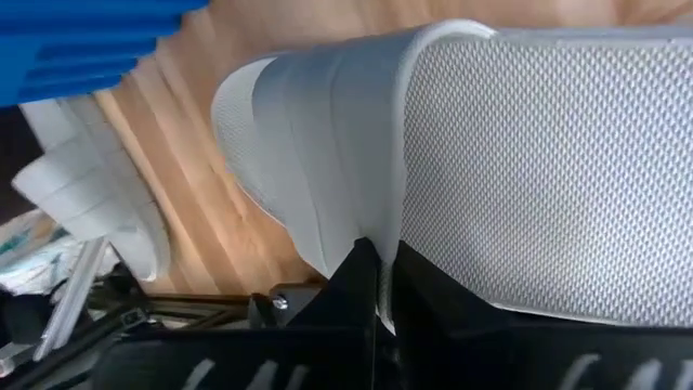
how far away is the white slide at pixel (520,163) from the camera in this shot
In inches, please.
I'd say 4.2 inches.

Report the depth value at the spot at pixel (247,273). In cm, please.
Depth: 27.6 centimeters.

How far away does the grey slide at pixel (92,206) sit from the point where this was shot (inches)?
Somewhere near 10.9 inches.

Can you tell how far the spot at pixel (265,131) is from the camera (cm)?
I'd estimate 15.8 centimeters.

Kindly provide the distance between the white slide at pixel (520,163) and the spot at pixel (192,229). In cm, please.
roughly 26.5 centimeters

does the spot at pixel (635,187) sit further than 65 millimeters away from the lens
Yes.

